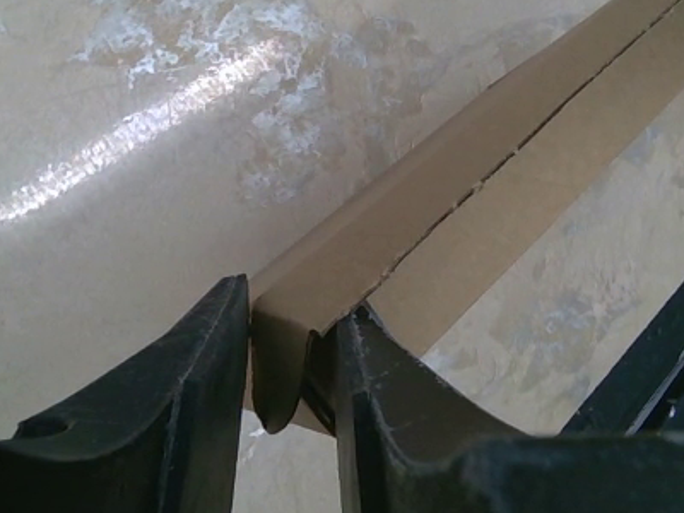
The scene depth at the thin cardboard seen at (x=426, y=238) is 151 mm.
The side-to-side move that centers the gripper on the thin cardboard seen at (x=426, y=238) is 31 mm right.
